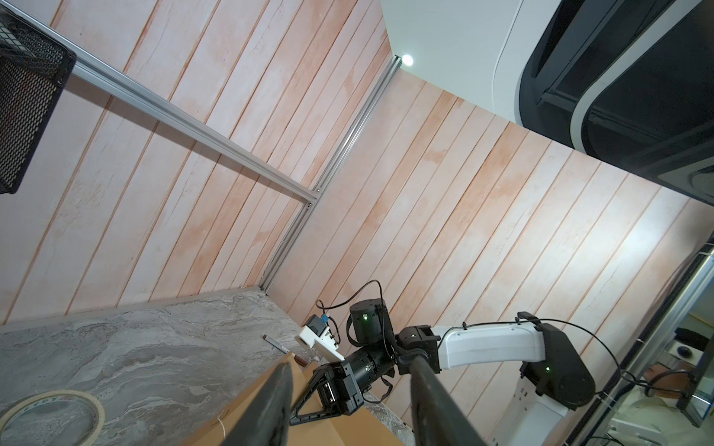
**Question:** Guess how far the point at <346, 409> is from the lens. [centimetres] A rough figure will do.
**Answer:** 38 cm.

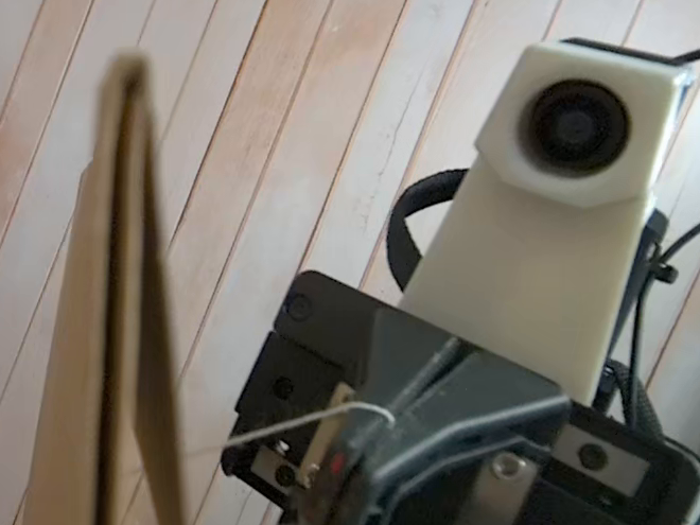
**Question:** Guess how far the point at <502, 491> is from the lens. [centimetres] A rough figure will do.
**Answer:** 19 cm.

